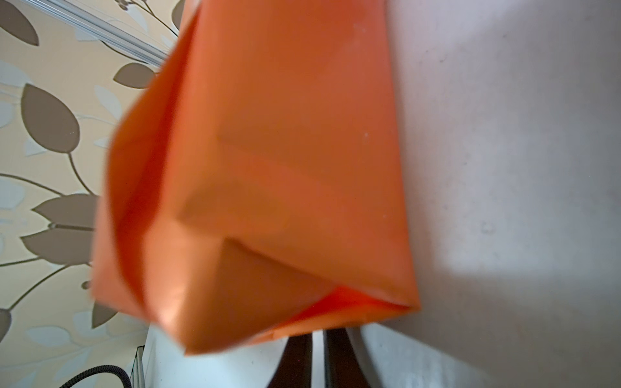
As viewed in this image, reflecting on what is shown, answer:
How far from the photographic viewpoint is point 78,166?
521 mm

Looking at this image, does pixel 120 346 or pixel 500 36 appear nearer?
pixel 500 36

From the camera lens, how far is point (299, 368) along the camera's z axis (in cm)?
6.5

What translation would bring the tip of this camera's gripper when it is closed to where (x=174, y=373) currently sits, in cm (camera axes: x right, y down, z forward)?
(-18.2, 17.0, 18.1)

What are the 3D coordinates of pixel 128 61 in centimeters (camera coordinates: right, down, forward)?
(-53.7, -33.8, 61.3)

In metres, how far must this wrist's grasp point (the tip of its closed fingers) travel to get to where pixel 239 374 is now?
0.109

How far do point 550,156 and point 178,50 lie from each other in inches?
4.17

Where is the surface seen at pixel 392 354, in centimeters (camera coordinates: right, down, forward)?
(2.6, 5.5, 7.6)

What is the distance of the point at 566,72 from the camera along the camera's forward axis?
2.18 inches

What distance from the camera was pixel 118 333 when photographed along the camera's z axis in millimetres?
528

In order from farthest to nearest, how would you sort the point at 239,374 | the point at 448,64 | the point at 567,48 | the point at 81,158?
the point at 81,158, the point at 239,374, the point at 448,64, the point at 567,48

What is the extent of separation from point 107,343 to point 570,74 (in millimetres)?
816

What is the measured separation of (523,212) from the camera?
0.057 meters

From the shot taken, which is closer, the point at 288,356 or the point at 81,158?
the point at 288,356

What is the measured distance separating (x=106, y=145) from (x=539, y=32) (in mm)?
784

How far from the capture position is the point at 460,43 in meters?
0.078

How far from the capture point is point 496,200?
61 mm

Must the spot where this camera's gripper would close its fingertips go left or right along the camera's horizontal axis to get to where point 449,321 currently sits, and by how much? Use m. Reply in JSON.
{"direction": "right", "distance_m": 0.041}

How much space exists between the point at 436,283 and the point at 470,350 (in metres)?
0.017

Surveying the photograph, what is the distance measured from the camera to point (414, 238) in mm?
79

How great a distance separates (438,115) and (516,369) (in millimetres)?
71

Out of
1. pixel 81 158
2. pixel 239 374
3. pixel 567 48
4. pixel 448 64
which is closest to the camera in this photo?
pixel 567 48

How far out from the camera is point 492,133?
0.212 ft

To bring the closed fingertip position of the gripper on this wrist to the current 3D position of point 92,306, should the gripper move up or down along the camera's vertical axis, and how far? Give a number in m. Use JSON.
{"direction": "down", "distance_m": 0.207}

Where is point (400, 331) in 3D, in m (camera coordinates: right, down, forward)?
(0.029, 0.047, 0.076)

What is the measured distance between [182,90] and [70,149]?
2.344 feet

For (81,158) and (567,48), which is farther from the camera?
(81,158)
